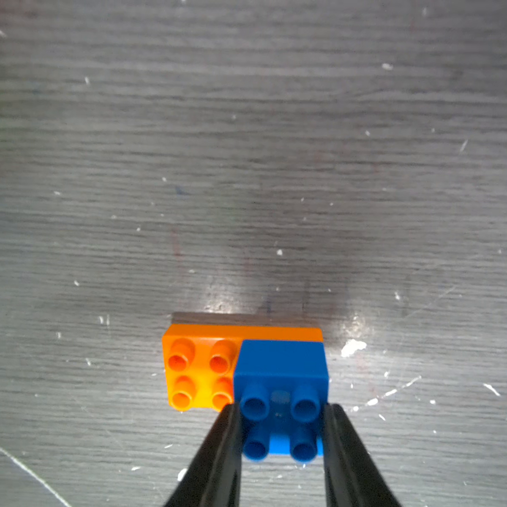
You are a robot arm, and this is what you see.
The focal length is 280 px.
If a finger tracing straight across the picture must touch the orange lego brick @ x=200, y=349 before the small blue square brick @ x=282, y=370, does it start from the left or right?
(A) left (B) right
A
If a cloth were dragged sideways across the view toward the right, which would be the final one it met, the orange lego brick @ x=200, y=349 or the small blue square brick @ x=282, y=370?
(A) the orange lego brick (B) the small blue square brick
B
